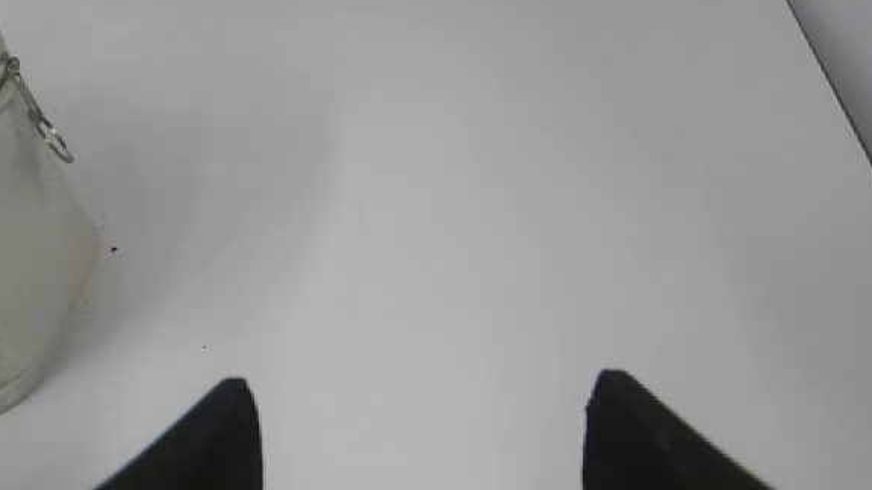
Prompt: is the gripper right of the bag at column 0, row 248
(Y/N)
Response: Y

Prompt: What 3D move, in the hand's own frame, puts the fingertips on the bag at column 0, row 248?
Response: left 17.5 cm, down 4.4 cm and forward 19.6 cm

